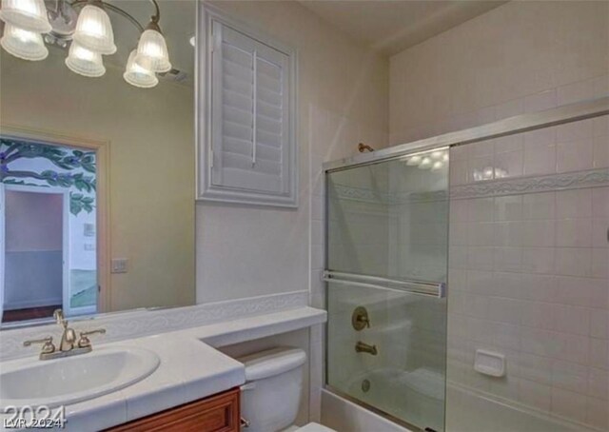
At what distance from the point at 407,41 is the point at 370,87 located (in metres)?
0.37

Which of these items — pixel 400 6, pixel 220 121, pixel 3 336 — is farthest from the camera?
pixel 400 6

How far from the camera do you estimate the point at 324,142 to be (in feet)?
6.89

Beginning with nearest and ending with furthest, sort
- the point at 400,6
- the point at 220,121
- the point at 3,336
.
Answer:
1. the point at 3,336
2. the point at 220,121
3. the point at 400,6

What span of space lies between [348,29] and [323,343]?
1.95 meters

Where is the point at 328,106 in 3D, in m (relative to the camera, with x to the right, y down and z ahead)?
(0.15, -0.67, 2.12)

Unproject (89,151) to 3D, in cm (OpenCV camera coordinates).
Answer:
(-81, -24, 131)

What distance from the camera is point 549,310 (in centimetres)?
179

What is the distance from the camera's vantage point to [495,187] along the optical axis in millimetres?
1988

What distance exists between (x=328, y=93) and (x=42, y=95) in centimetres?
144

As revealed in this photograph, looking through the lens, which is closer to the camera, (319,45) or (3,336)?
(3,336)

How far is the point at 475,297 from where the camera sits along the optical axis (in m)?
2.04

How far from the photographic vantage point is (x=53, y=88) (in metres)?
1.24

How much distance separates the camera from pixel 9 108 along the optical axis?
1.17m

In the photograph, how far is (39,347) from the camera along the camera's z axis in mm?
1180

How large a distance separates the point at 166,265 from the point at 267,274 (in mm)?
524

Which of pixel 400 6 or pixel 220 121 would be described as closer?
pixel 220 121

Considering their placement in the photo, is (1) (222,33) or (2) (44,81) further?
(1) (222,33)

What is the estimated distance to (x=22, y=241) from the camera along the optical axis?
1182mm

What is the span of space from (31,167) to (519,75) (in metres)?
2.31

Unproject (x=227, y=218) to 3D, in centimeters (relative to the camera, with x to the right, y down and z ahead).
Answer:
(-37, 1, 167)

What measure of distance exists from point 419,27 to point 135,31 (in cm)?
166

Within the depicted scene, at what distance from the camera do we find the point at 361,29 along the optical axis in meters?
2.20
